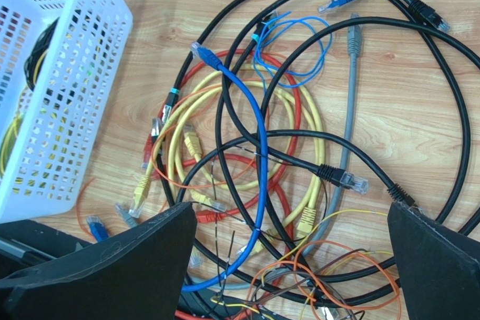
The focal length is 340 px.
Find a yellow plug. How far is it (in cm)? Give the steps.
Location: (308, 214)
Edges: (301, 238), (311, 208)
Size in pixels = √((311 - 301)² + (238 - 208)²) = 32 px
Actual size ≈ 2.9 cm
Depth = focal length · actual size / size in pixels = 340 · 2.9 / 32 = 30.8 cm
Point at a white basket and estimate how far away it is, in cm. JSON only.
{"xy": [7, 13], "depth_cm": 48.8}
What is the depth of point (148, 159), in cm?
38.5
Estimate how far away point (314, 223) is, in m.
0.313
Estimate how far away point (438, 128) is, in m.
0.294
